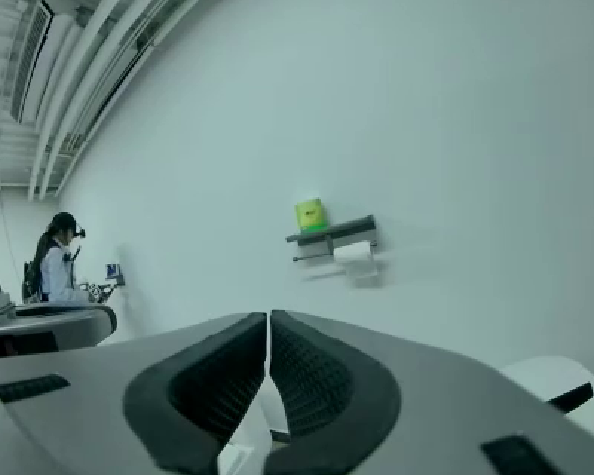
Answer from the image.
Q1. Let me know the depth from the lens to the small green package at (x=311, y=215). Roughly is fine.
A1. ~75 centimeters

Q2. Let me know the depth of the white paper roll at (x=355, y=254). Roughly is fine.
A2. ~69 centimeters

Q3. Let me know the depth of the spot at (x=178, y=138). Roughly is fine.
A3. ~109 centimeters

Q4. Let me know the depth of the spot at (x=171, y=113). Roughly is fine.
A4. ~109 centimeters

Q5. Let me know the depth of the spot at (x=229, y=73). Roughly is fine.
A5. ~89 centimeters

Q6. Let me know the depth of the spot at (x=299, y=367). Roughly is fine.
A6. ~9 centimeters

